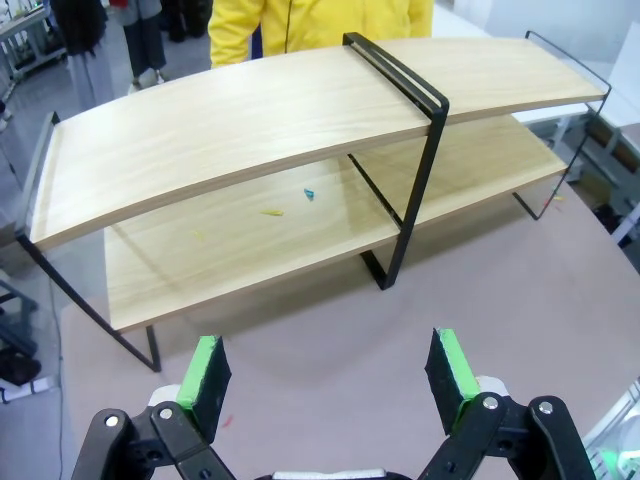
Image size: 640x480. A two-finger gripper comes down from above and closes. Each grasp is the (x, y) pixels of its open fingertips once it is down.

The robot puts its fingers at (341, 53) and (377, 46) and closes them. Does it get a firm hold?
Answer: No

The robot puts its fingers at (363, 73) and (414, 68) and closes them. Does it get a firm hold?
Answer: Yes

